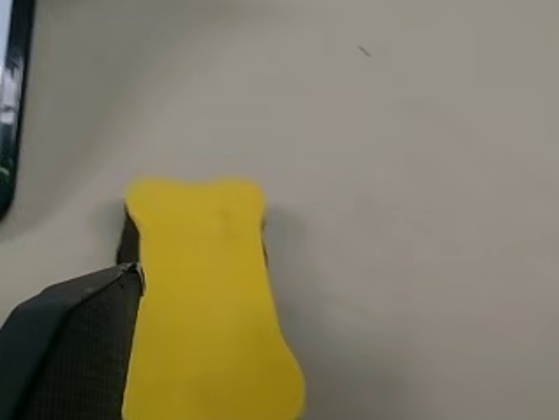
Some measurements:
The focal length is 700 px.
What's the range from the camera to the yellow eraser seen at column 210, row 327?
0.158 m

Less than 0.2 m between the lens and the surface at column 193, row 415?
yes

Depth of the surface at column 404, row 348 from the viewer?
0.174 m

Please report the distance between the lens and the surface at column 309, row 269.
0.188 m

camera to the surface at column 196, row 82 distance pls
0.235 m

Give the depth of the surface at column 133, row 320 relative to the camera.
0.102 m

In terms of distance to the camera, which is greater: the surface at column 380, row 96 or the surface at column 242, row 214?
the surface at column 380, row 96

How distant is the yellow eraser seen at column 210, row 327 from the surface at column 380, row 96?
0.123 m

